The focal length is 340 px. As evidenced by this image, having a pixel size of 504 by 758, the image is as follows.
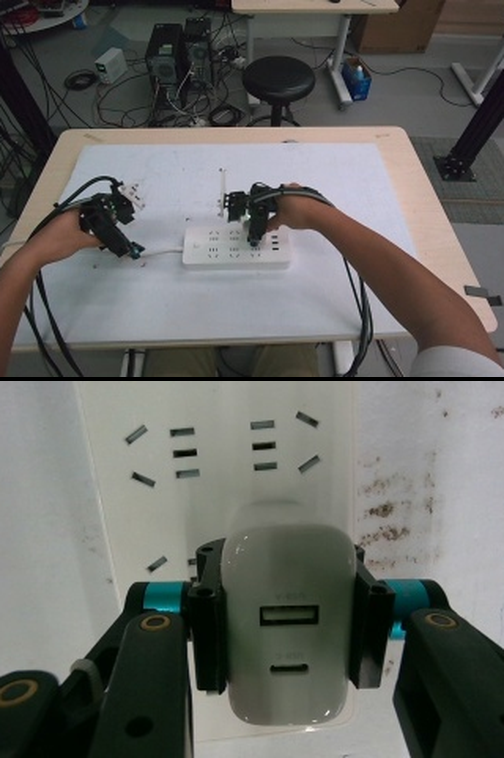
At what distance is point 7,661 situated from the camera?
0.495ft

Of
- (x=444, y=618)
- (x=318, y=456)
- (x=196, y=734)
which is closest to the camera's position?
(x=444, y=618)

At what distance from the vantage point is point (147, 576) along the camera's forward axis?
0.385 feet

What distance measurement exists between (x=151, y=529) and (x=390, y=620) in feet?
0.254

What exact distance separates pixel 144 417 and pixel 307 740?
0.165 metres

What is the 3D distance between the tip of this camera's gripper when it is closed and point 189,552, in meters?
0.030

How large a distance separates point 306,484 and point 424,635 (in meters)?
0.063

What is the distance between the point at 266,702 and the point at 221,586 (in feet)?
0.111

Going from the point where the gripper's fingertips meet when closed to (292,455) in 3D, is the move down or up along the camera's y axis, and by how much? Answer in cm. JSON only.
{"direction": "up", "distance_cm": 4.3}

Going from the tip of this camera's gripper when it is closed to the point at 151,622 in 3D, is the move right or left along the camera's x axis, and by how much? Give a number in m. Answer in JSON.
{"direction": "left", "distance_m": 0.028}

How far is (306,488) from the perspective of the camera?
0.114 metres

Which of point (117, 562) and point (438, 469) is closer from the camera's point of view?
point (117, 562)

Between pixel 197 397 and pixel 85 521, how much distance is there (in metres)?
0.070

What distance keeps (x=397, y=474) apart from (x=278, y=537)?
89 mm

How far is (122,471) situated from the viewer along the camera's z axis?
108 mm

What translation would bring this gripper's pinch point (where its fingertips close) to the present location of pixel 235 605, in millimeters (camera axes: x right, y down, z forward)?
(-10, 2, -28)

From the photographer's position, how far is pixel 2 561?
0.456ft

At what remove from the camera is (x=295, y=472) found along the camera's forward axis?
11.2cm

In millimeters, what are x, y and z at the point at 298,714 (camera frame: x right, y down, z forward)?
(12, 39, 92)

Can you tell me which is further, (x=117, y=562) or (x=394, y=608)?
(x=117, y=562)

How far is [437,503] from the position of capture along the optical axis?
148mm

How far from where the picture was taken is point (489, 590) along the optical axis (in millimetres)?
162

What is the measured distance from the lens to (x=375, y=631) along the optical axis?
0.083m

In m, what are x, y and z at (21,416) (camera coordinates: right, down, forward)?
(-0.087, -0.058, 0.125)

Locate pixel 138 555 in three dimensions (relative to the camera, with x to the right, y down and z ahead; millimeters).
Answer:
(-39, -5, 115)

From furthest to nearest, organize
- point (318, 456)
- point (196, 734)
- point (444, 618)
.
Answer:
point (196, 734) → point (318, 456) → point (444, 618)

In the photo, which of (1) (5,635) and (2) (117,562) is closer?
(2) (117,562)
